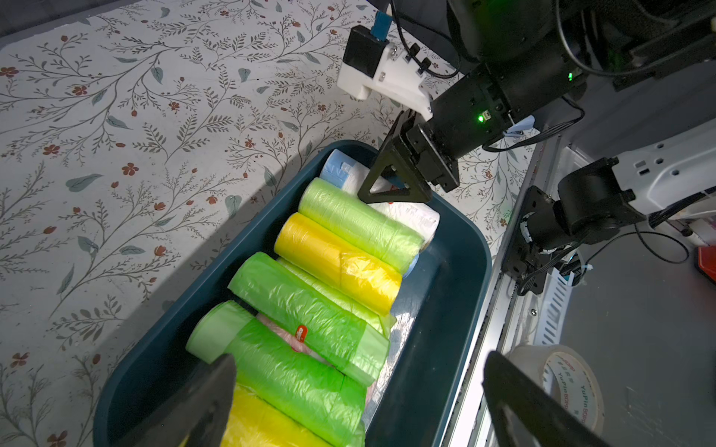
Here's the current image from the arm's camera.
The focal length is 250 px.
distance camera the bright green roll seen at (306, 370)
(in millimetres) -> 204 millimetres
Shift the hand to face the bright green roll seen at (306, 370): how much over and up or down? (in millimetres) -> Left: 41 millimetres, then down: 106 millimetres
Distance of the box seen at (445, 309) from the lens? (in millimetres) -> 318 millimetres
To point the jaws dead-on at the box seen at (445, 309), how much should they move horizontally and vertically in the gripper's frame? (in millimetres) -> Right: 112 millimetres, then down: 148 millimetres
